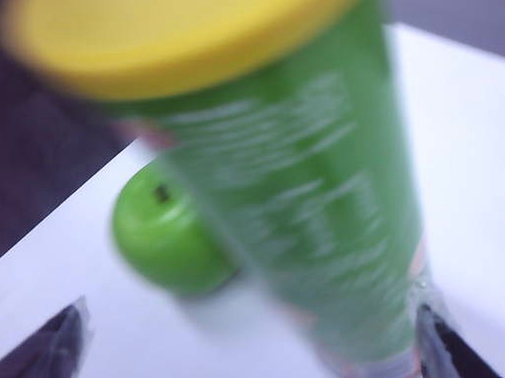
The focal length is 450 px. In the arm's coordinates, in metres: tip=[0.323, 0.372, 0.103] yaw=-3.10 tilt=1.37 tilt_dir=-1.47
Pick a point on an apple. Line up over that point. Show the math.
Apple: at (162, 238)
Where the gripper would land: below the image
Error right in the image: about -0.079 m
Error up in the image: about 0.087 m
Image right, in the arm's axes = (cos(yaw), sin(yaw)) = (cos(-3.10), sin(-3.10)) = (-0.999, -0.042)
Image up, in the arm's axes = (-sin(yaw), cos(yaw)) = (0.042, -0.999)
Move = error right * image right + error up * image up = -0.079 * (-0.999, -0.042) + 0.087 * (0.042, -0.999) = (0.083, -0.084) m
New position = tip + move = (0.323, 0.372) + (0.083, -0.084) = (0.406, 0.288) m
Length of the move = sqrt(0.083^2 + (-0.084)^2) = 0.118 m
Lined up already (within 0.02 m)? 0.118 >= 0.02, so no
